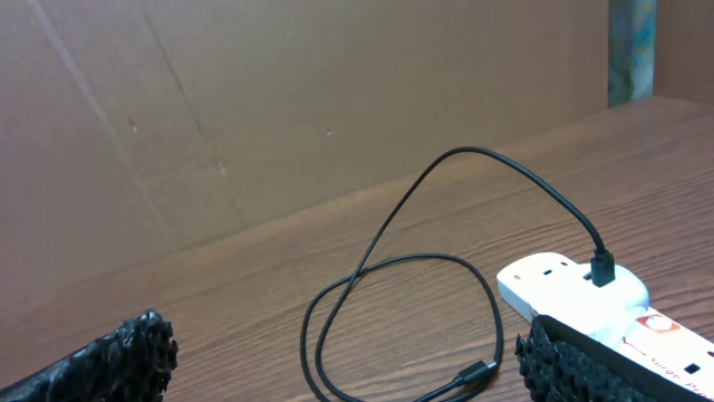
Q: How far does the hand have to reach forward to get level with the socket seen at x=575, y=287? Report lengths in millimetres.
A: 129 mm forward.
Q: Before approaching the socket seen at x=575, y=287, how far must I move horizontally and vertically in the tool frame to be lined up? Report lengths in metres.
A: The gripper should go 0.151 m to the right and 0.086 m down.
